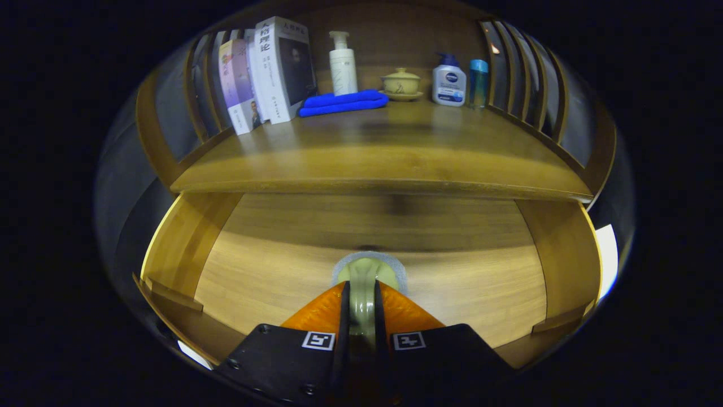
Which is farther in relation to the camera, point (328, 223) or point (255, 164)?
point (328, 223)

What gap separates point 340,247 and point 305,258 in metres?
0.04

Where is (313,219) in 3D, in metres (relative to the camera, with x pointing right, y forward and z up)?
(-0.069, 0.239, -0.012)

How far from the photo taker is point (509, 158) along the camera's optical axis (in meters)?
0.12

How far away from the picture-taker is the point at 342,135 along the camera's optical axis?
0.15 m

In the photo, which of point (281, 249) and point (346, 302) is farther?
point (281, 249)

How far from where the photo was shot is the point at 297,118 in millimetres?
229

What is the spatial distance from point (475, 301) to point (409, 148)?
0.595 feet

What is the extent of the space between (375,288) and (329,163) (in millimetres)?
105

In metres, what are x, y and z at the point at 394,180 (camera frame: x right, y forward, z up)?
(0.016, 0.102, 0.020)

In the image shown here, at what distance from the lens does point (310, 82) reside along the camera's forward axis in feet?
0.89

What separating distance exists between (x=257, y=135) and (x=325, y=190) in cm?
18.5

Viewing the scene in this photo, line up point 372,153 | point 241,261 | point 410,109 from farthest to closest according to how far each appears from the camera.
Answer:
point 410,109
point 241,261
point 372,153

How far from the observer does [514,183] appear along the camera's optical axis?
94 mm

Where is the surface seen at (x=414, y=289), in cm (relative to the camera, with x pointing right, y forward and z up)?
(4.8, 16.4, -8.9)

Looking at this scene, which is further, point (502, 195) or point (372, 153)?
point (372, 153)

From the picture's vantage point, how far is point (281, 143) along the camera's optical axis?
0.16m

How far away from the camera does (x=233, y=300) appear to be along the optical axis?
0.498 feet

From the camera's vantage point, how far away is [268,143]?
169mm

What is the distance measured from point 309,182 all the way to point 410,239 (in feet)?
0.47

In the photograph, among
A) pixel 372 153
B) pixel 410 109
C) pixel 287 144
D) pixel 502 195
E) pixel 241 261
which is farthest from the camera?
pixel 410 109

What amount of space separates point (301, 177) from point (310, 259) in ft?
0.41

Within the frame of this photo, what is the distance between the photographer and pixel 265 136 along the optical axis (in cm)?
19.0
